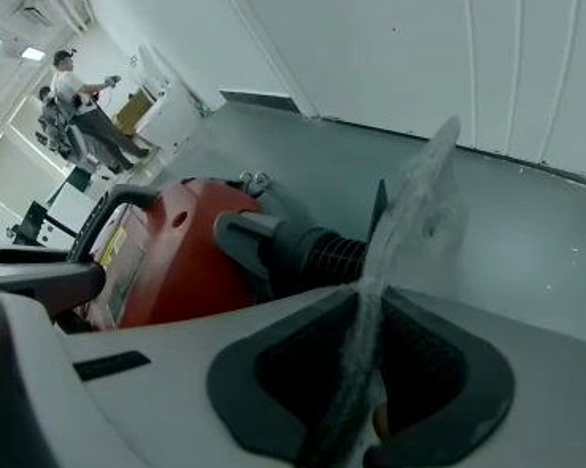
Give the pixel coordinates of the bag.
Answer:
(407,207)

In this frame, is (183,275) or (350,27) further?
(350,27)

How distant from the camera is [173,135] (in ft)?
7.548

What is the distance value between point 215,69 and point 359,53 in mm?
1073

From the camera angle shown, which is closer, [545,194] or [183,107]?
[545,194]

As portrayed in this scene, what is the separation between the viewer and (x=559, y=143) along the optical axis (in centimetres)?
24.6

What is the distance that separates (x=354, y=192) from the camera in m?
0.610

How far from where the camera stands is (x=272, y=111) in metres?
1.056

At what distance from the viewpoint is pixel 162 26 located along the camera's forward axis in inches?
44.10

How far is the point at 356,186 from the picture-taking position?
0.613 meters

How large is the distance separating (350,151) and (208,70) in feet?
3.769

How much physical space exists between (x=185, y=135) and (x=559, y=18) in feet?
9.153

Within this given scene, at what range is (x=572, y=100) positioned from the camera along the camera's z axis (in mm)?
166

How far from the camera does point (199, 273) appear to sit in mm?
146

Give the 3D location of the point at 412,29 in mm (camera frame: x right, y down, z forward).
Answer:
(188, -350, 276)

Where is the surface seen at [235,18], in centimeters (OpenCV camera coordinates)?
(-23.7, -66.2, 59.4)

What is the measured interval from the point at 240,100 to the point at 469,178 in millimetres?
1307

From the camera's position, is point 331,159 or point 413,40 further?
point 331,159
